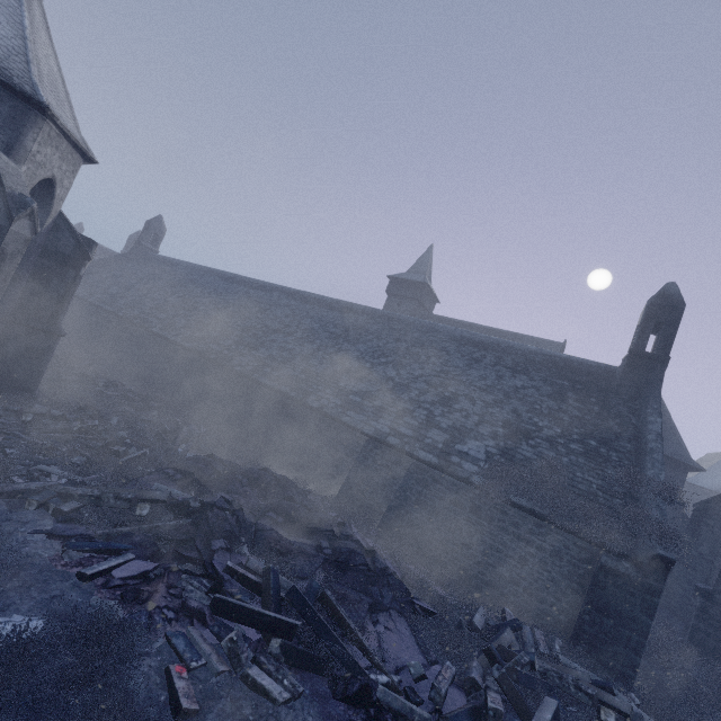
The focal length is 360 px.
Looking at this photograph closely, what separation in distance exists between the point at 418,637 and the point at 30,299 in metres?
13.6

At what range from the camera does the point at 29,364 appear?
428 inches

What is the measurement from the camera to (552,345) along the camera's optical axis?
28.3 meters

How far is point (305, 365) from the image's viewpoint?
16.8m

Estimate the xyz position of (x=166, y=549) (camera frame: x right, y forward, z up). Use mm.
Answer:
(-3559, 6602, -3456)

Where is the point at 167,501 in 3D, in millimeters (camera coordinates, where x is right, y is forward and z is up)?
(-3976, 7418, -2909)

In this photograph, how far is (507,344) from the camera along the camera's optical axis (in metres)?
17.7

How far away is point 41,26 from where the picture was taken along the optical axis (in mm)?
9492

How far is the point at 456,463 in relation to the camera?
11453 millimetres

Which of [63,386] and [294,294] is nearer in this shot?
[63,386]

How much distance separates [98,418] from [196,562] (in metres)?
6.86

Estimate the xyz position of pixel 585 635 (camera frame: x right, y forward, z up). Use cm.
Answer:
(538, 863, -660)

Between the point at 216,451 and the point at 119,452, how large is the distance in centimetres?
389

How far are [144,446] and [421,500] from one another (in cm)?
844

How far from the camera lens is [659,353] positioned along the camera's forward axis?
14258 millimetres

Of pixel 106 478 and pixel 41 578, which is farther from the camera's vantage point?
pixel 106 478

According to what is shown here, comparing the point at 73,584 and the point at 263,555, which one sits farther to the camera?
the point at 263,555

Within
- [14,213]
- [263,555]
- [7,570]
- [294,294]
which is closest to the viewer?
[7,570]

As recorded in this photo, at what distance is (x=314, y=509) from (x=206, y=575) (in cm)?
390

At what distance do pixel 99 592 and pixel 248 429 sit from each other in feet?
34.6

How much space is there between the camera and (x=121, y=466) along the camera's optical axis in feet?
28.1

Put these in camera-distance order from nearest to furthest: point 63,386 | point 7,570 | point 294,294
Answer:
point 7,570 → point 63,386 → point 294,294

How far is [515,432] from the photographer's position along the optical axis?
41.0ft
